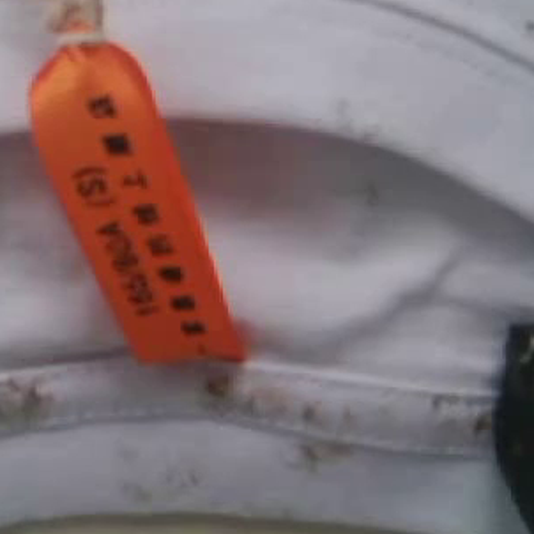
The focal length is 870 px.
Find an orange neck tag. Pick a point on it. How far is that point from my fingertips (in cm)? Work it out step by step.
Where the fingertips would meet: at (160, 396), depth ≈ 12.0 cm
Orange neck tag: at (131, 205), depth ≈ 10.2 cm
Ahead = object depth - fingertip depth = 10.2 - 12.0 = -1.8 cm
Right of the fingertips ≈ -0.4 cm
Down from the fingertips ≈ -2.7 cm
Straight-line distance = √(ahead² + right² + down²) = √((-1.8)² + (-0.4)² + (-2.7)²) = 3.3 cm
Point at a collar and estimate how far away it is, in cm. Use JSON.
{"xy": [170, 435], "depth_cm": 12.7}
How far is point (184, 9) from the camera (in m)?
0.110
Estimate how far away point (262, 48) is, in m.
0.111
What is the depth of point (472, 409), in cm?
12.5
